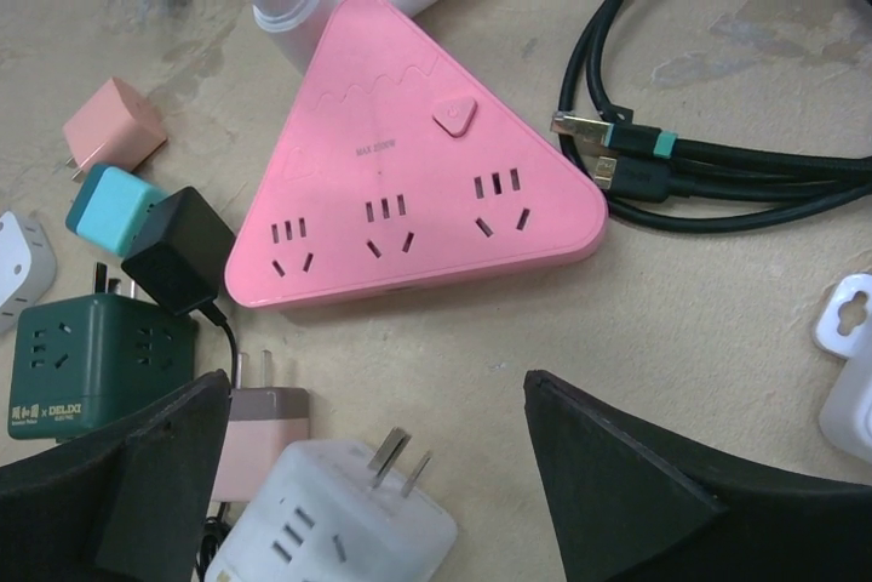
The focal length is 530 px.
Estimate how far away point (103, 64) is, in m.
0.332
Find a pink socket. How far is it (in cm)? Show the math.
Pixel: (422, 206)
Opposite edges: (279, 138), (576, 261)
Size in the image = sqrt((576 - 279)^2 + (261 - 138)^2) = 321 px
Actual size: about 12.4 cm
Distance = focal length * actual size / size in the image = 530 * 12.4 / 321 = 20.5 cm
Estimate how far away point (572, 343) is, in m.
0.195
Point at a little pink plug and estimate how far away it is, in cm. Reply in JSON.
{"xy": [265, 424], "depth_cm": 20.5}
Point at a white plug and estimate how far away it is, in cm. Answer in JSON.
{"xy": [337, 525], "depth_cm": 16.7}
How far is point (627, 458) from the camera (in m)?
0.087
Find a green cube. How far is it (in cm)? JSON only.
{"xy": [92, 365], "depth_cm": 20.6}
